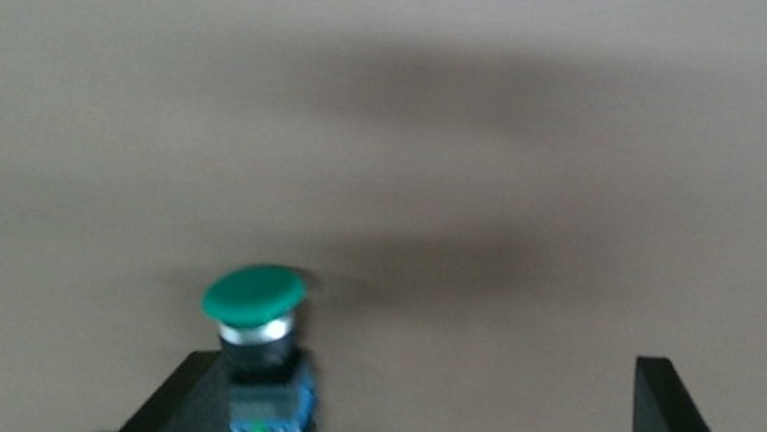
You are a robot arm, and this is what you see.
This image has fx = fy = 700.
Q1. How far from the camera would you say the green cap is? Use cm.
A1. about 27.0 cm

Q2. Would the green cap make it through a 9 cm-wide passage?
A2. yes

